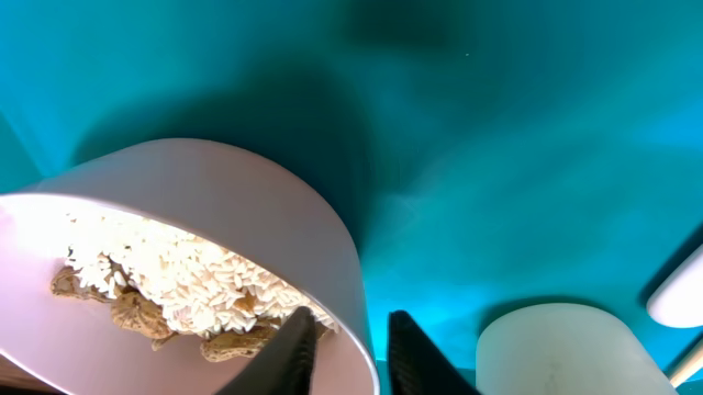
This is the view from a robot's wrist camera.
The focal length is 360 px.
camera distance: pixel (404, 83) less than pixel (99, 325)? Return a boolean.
True

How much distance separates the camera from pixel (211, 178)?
8.7 cm

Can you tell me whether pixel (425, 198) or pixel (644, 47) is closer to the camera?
Pixel (644, 47)

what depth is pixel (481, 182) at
10.9 cm

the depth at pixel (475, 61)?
8.9 cm

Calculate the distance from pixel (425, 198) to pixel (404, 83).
3.8 cm

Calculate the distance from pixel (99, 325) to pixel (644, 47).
19.5 cm

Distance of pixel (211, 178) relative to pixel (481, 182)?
7.7 cm

